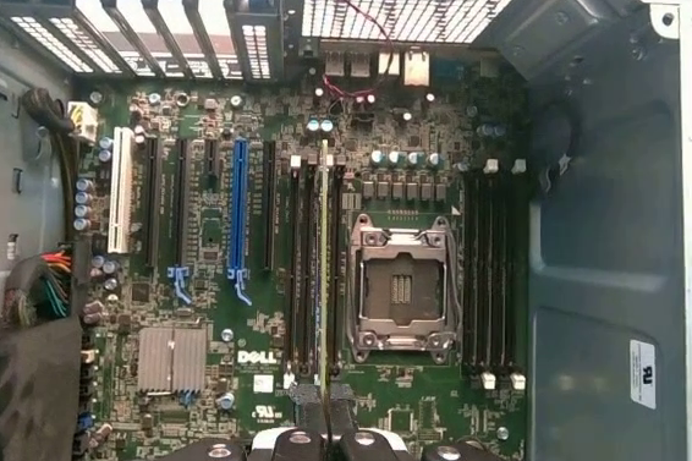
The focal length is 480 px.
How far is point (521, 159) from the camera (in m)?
0.341
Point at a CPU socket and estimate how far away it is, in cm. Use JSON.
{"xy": [402, 296], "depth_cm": 33.7}
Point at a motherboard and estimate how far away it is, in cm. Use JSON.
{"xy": [294, 237], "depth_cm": 33.8}
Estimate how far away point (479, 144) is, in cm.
34.8
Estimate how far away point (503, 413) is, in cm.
33.7
